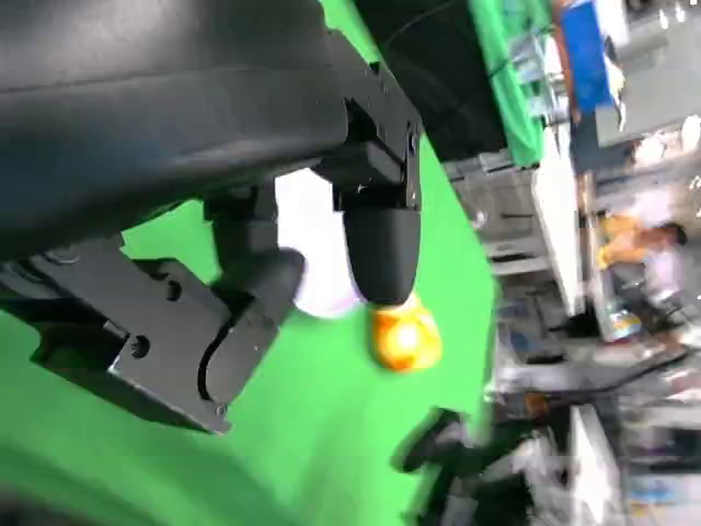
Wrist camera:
Prompt: Could you estimate how far the plate is from the camera? Round it.
Response: 42 centimeters

Prompt: What's farther from the viewpoint: the point at (562, 187) or the point at (295, 312)?
Response: the point at (562, 187)

